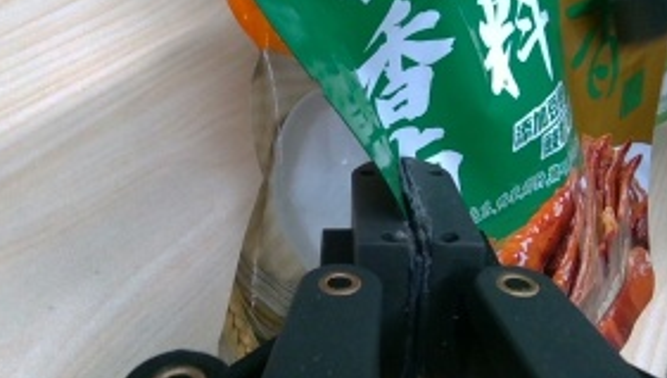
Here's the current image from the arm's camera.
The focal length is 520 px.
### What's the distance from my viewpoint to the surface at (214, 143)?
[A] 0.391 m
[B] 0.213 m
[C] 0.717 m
[B] 0.213 m

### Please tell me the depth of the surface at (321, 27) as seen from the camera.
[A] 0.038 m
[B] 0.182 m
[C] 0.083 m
[C] 0.083 m

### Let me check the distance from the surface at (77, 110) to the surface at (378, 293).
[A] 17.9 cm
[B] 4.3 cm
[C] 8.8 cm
[A] 17.9 cm

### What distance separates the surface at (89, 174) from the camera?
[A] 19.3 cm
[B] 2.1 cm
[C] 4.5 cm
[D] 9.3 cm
[A] 19.3 cm

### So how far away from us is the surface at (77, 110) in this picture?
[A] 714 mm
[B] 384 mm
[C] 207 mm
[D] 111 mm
[C] 207 mm

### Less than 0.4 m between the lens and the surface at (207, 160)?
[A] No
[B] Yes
[B] Yes

